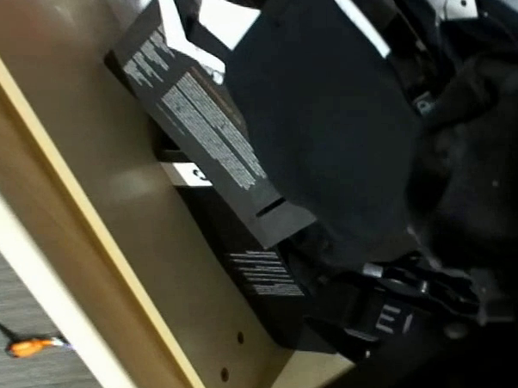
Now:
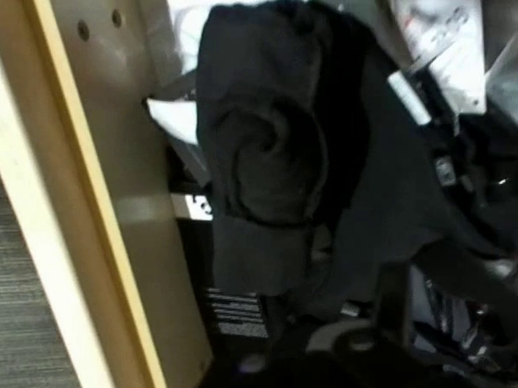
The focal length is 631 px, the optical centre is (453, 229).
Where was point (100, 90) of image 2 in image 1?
[37, 54]
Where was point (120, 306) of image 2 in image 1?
[120, 291]
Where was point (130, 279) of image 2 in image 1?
[123, 261]
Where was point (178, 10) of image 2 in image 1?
out of view
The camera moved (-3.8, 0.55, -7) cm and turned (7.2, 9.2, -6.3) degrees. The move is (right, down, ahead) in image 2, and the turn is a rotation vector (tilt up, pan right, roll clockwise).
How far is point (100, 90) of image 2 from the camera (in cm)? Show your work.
In image 1: (37, 54)
Lens distortion: small
Corrected for the turn = (37, 54) rotated by (-7.2, -9.2, 6.3) degrees = (-88, 66)
Disparity in x = -88 - 100 = -188 px
Pixels from centre = -88 - 453 = -541 px
Depth = (focal length * move right - pixels from centre * move ahead) / disparity = (631 * (-3.8) - (-541) * (-7)) / (-188) = (-2397.8 - 3787) / (-188) = -6184.8 / (-188) = 32.9 cm
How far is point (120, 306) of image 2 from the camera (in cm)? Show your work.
In image 1: (120, 291)
Lens distortion: small
Corrected for the turn = (120, 291) rotated by (-7.2, -9.2, 6.3) degrees = (-41, 336)
Disparity in x = -41 - 120 = -161 px
Pixels from centre = -41 - 453 = -494 px
Depth = (focal length * move right - pixels from centre * move ahead) / disparity = (631 * (-3.8) - (-494) * (-7)) / (-161) = (-2397.8 - 3458) / (-161) = -5855.8 / (-161) = 36.4 cm
